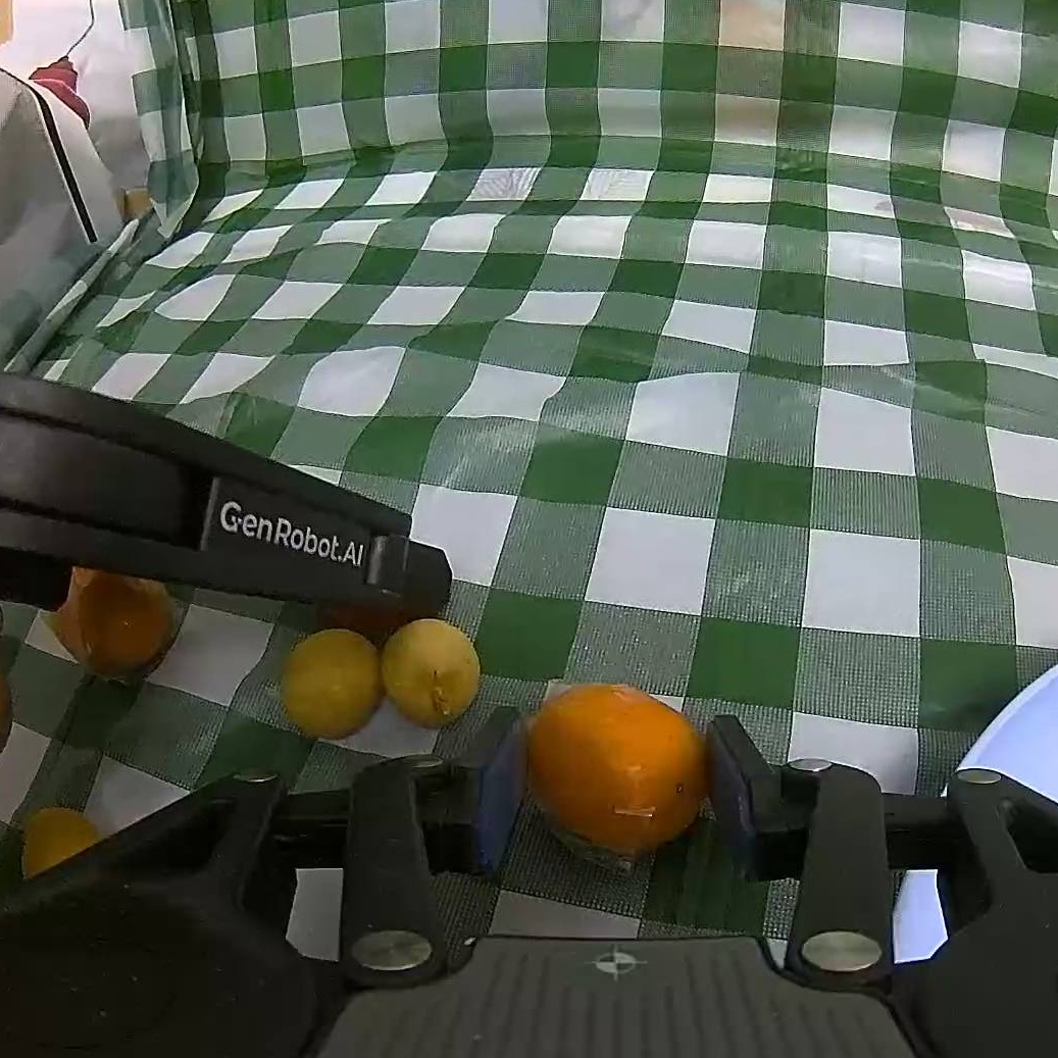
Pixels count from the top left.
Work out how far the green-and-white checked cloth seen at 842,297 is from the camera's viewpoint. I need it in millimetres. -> 290 mm.
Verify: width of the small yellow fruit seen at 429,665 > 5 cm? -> no
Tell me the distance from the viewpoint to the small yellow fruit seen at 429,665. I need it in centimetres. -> I'd say 18.3 cm.
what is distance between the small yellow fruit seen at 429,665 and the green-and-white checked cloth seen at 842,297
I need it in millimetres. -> Roughly 219 mm.
